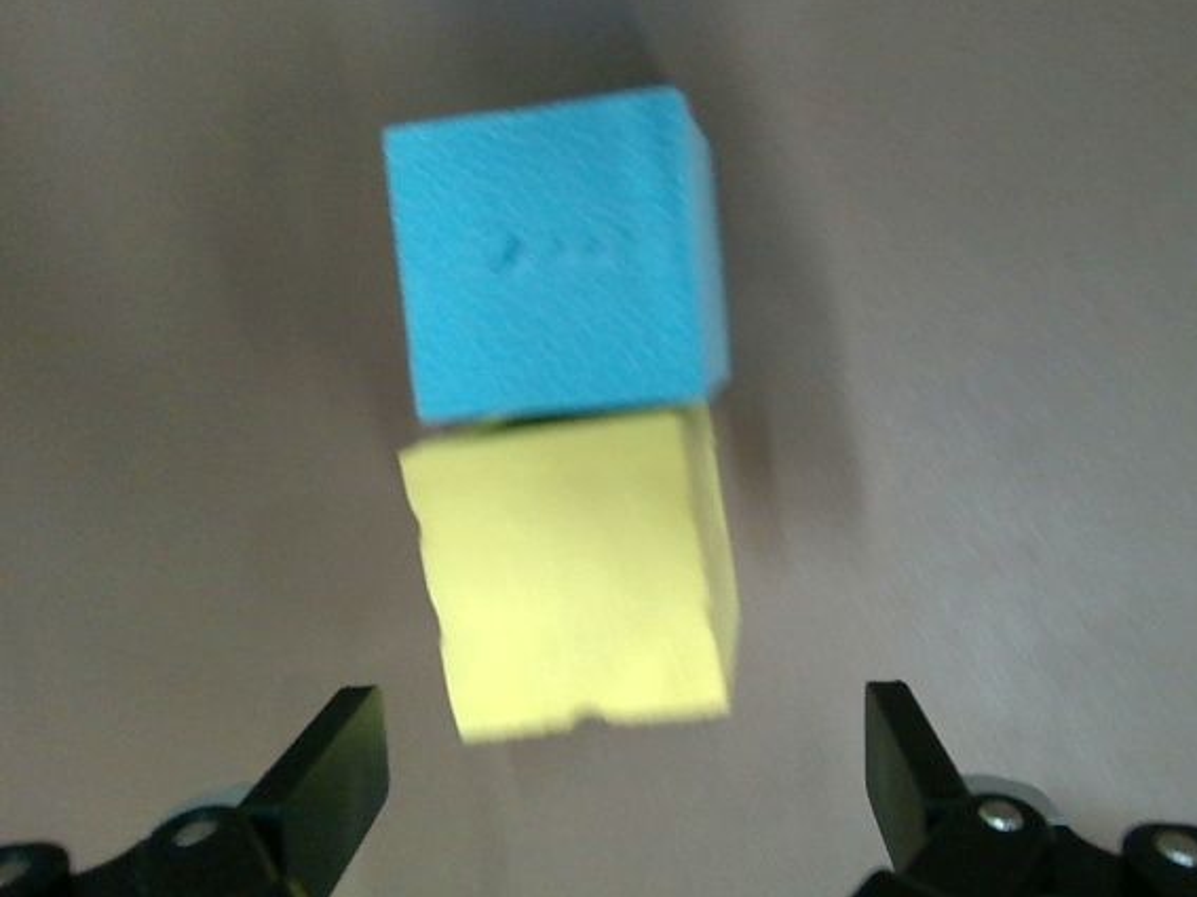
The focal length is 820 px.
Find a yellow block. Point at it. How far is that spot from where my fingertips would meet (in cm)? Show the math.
Where the fingertips would meet: at (626, 693), depth ≈ 16.4 cm
Yellow block: at (577, 573), depth ≈ 16.5 cm
Ahead = object depth − fingertip depth = 16.5 − 16.4 = 0.1 cm
Right of the fingertips ≈ -1.0 cm
Down from the fingertips ≈ -2.4 cm
Total distance = √(ahead² + right² + down²) = √(0.1² + (-1.0)² + (-2.4)²) = 2.6 cm
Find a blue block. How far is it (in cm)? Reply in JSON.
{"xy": [554, 258], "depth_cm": 15.3}
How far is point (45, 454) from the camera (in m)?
0.240
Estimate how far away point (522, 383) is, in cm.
15.6
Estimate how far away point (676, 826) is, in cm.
23.0
